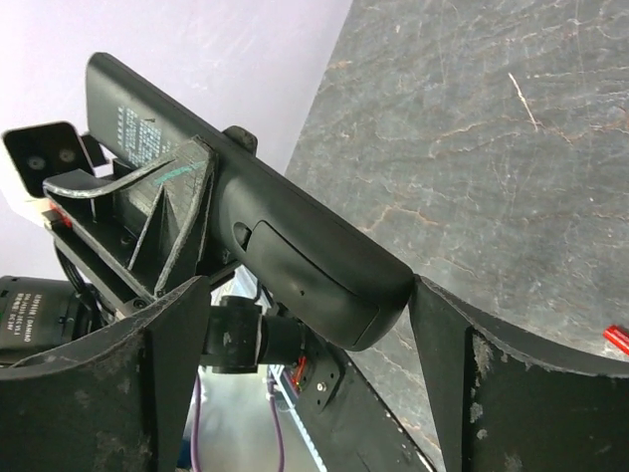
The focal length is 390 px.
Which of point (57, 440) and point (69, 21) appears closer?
point (57, 440)

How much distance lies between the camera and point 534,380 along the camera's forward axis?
0.07 metres

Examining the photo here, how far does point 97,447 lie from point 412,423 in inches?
13.63

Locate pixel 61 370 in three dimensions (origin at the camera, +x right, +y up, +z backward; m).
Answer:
(-0.043, -0.023, -0.066)

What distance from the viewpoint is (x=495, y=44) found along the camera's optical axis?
1.212ft

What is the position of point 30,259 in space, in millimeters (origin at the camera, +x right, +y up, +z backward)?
(-472, -39, -637)

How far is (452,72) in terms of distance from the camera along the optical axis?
40.7 cm

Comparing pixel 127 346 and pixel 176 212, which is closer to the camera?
pixel 127 346

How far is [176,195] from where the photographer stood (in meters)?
0.17

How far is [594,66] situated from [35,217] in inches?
15.62

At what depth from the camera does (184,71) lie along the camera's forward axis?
1.993 feet

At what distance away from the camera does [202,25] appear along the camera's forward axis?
58.9 centimetres

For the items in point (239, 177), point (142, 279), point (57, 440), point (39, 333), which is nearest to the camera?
point (57, 440)

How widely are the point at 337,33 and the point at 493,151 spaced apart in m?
0.44

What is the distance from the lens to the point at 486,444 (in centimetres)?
8.6

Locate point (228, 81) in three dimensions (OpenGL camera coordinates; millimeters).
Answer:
(-142, 255, -639)

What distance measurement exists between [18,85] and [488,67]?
599mm

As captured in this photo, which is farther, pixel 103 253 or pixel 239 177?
pixel 103 253

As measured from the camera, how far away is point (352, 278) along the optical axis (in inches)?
5.37

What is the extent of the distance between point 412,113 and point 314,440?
0.40 metres

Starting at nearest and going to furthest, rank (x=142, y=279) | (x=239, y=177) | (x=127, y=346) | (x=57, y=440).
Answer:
(x=57, y=440), (x=127, y=346), (x=239, y=177), (x=142, y=279)

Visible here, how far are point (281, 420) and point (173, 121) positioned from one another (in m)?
0.47

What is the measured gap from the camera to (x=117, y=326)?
0.10m
